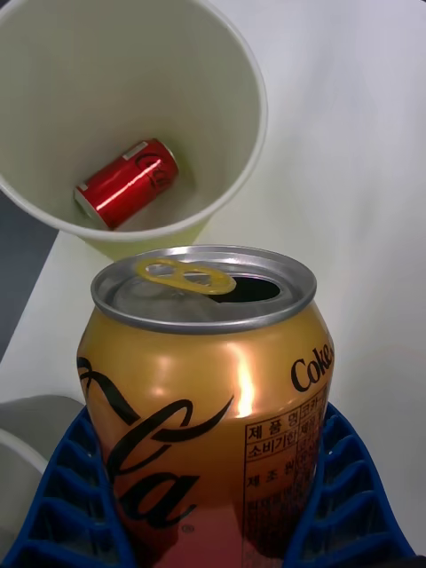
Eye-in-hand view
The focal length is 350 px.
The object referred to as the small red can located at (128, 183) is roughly 4.9 inches long.
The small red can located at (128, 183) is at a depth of 15.9 inches.
